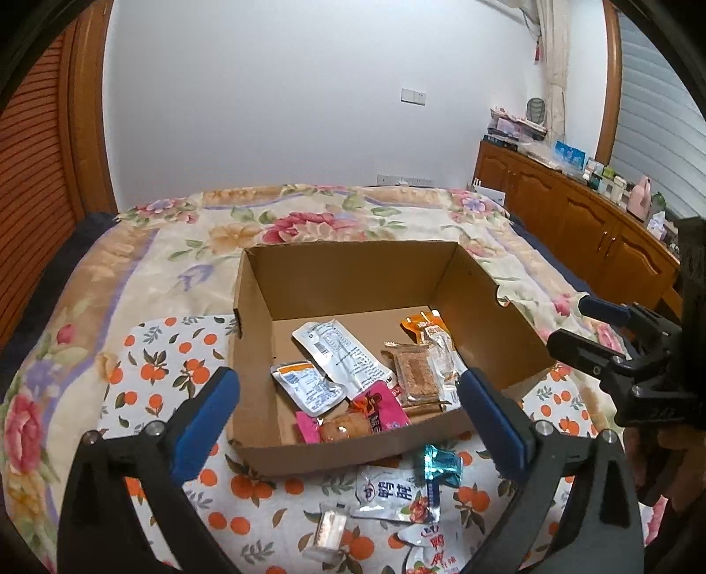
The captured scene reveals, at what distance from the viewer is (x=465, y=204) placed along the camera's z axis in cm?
93.7

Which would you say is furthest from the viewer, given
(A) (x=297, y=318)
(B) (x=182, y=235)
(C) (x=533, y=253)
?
(C) (x=533, y=253)

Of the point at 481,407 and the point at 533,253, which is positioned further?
the point at 533,253

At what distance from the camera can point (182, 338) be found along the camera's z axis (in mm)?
342

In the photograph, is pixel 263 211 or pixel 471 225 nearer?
pixel 263 211

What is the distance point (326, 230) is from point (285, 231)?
10.8cm

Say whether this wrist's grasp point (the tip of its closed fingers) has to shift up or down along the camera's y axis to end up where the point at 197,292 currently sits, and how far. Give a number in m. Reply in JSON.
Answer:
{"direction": "up", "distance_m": 0.036}

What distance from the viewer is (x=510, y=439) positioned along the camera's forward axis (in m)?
0.064

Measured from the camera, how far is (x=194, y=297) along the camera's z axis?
1.463 feet

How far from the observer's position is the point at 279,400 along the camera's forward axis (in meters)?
0.295

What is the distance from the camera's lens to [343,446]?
0.548 feet

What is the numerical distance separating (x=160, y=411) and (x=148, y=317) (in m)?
0.198

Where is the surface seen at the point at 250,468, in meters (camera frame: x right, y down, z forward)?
(-0.105, 0.183, 0.227)

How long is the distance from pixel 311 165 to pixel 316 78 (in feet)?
1.842

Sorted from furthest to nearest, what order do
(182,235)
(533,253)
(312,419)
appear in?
(533,253), (182,235), (312,419)

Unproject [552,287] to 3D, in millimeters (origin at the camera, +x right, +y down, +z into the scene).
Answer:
(561, -17, 602)

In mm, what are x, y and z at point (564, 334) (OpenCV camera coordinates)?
(125, 24, 121)

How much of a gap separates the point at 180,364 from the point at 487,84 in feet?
7.286

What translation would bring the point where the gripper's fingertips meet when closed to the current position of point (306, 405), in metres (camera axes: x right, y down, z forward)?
(-0.048, 0.087, 0.142)

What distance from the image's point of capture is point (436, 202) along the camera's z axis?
915mm

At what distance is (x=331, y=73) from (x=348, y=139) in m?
0.448

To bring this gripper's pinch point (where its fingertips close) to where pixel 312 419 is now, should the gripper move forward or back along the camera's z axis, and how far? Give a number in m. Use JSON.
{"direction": "forward", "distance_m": 0.122}

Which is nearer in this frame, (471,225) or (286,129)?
(471,225)

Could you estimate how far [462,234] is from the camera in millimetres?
766

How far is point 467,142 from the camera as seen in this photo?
1.606 meters

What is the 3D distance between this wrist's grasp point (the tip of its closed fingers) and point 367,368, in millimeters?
210

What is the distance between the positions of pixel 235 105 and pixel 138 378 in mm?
1519
